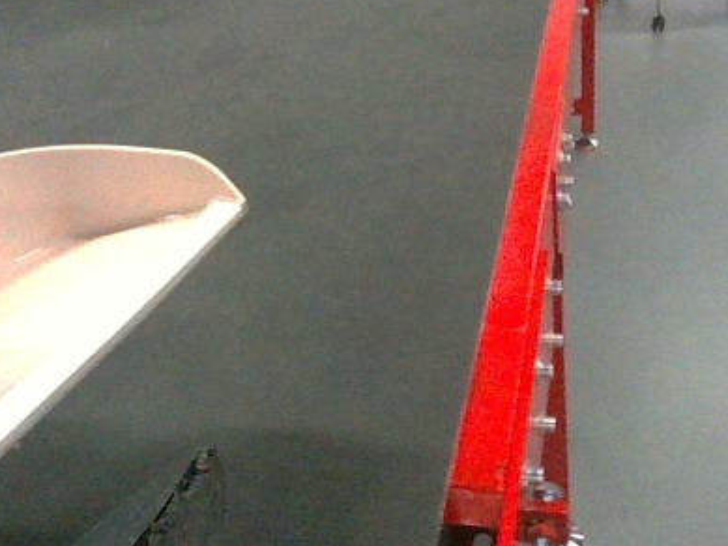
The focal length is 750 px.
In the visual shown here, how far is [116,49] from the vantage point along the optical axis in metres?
1.129

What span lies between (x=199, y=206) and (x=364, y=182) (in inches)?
13.01

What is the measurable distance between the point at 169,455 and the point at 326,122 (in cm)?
46.3

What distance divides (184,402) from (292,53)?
2.077 ft

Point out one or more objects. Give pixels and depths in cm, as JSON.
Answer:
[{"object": "tray", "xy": [53, 266], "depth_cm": 40.9}]

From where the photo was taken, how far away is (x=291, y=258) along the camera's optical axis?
631 millimetres

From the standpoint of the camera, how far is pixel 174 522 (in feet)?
0.290

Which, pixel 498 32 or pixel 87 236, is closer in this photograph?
pixel 87 236

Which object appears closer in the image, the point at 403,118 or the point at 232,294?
the point at 232,294

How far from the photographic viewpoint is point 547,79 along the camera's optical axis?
0.825 metres

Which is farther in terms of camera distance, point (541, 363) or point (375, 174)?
point (375, 174)

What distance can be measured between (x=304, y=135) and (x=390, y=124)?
93 mm

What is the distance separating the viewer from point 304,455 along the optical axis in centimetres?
45.6

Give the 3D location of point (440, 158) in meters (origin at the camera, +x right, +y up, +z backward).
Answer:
(0.076, 0.113, -0.731)

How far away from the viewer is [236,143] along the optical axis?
831mm

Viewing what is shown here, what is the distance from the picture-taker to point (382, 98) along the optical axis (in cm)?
86.2

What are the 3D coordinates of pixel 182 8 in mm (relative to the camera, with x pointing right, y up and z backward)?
(-289, 427, -1249)

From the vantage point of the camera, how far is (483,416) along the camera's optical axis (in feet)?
1.488
